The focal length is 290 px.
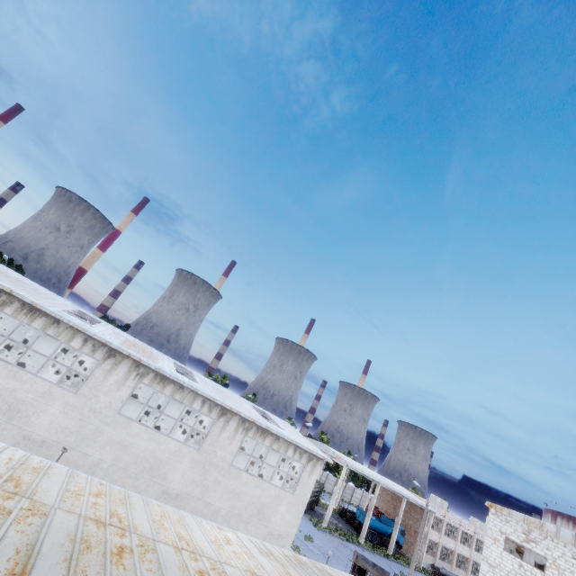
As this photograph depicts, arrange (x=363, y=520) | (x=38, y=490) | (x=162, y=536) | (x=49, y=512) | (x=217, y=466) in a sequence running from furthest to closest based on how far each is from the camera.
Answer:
(x=363, y=520) → (x=217, y=466) → (x=162, y=536) → (x=38, y=490) → (x=49, y=512)

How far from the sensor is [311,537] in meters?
30.2

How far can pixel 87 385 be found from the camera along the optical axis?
16.4 metres

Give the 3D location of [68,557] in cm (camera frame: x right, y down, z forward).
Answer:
(-350, 431, 461)

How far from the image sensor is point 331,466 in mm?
72562

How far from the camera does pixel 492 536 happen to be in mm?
25359

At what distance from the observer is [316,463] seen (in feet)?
72.7

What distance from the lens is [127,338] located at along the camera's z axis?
22031 millimetres

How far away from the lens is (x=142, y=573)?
5.13m

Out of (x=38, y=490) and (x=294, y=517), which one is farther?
(x=294, y=517)

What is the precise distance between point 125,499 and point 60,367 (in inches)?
1751

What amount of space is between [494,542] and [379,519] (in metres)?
28.1

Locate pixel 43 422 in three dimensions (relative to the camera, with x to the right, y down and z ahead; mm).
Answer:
(-12992, 7154, 15312)

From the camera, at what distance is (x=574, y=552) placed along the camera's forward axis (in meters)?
21.4

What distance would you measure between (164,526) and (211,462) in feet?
40.8

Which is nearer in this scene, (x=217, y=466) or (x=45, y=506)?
(x=45, y=506)

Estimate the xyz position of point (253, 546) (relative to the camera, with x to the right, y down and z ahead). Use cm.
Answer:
(-113, 846, 941)

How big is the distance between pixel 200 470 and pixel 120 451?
4.97 m

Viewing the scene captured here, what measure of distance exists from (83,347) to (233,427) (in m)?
10.6

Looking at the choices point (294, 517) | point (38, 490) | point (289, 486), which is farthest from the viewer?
point (289, 486)

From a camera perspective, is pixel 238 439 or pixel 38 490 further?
pixel 238 439

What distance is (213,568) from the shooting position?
6.62 meters

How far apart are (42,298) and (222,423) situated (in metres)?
13.9
